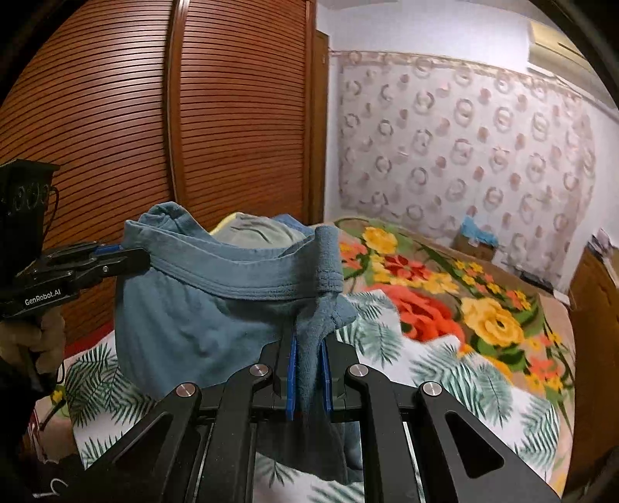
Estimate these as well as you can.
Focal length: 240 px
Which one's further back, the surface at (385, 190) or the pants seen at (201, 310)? surface at (385, 190)
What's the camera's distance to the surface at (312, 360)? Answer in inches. 3.7
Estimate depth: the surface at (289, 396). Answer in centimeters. 6.9
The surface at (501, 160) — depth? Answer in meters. 1.116
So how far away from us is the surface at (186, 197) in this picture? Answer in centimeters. 80.1
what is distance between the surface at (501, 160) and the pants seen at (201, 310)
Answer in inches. 73.1
